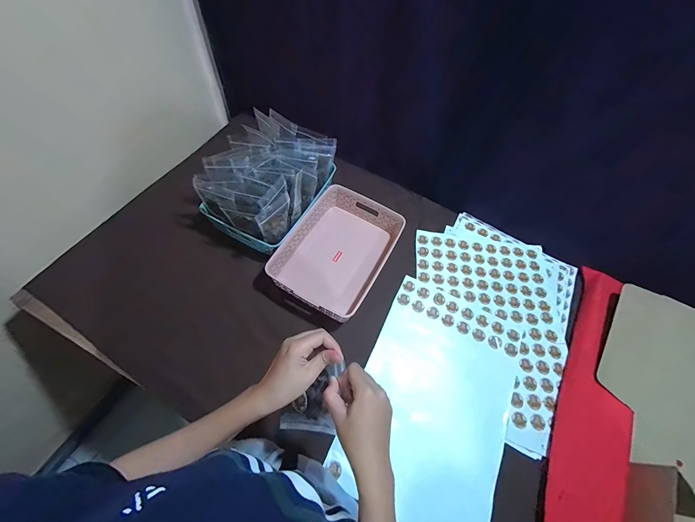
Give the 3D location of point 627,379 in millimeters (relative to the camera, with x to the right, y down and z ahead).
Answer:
(772, 324, 832)

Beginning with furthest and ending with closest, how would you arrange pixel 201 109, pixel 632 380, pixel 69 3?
pixel 201 109 → pixel 632 380 → pixel 69 3

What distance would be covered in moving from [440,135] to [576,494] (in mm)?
801

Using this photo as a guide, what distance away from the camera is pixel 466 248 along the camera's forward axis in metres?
0.84

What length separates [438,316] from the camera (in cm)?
73.7

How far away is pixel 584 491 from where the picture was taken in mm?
549

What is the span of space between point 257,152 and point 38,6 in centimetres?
38.9

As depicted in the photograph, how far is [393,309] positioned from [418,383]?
0.572 feet

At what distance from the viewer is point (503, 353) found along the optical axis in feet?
2.30

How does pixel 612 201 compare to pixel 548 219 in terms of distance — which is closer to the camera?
pixel 612 201

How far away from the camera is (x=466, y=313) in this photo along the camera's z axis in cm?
74.3

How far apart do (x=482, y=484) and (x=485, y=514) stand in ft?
0.14

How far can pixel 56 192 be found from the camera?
2.561 ft

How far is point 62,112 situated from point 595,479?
1280 millimetres

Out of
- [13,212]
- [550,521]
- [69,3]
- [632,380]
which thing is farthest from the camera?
[632,380]

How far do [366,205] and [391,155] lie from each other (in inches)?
6.59

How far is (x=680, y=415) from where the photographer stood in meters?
0.71

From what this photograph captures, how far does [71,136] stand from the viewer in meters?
0.70

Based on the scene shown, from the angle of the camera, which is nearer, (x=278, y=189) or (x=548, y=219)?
(x=278, y=189)

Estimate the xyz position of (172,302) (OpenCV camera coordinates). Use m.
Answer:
(-0.426, 0.101, 0.738)

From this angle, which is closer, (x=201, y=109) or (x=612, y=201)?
(x=612, y=201)

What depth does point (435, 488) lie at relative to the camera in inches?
22.87

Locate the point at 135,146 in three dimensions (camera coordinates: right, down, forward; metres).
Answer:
(-0.612, -0.330, 0.875)
